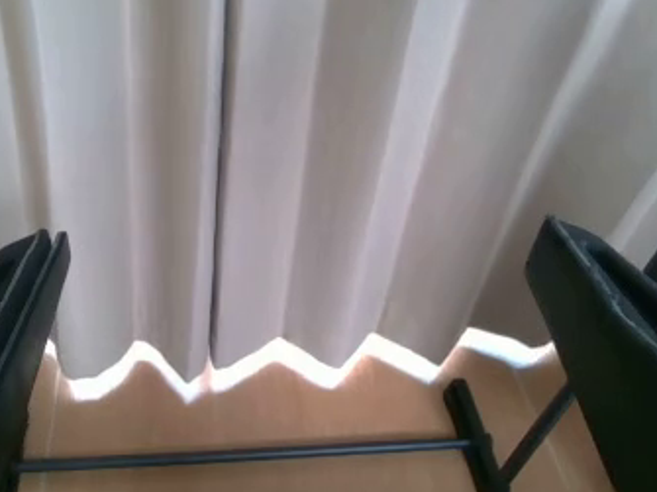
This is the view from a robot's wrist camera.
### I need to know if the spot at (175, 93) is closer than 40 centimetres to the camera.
nope

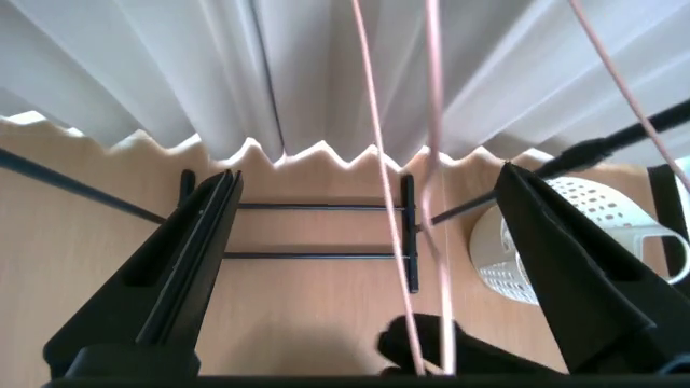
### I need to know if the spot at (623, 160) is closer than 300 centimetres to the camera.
yep

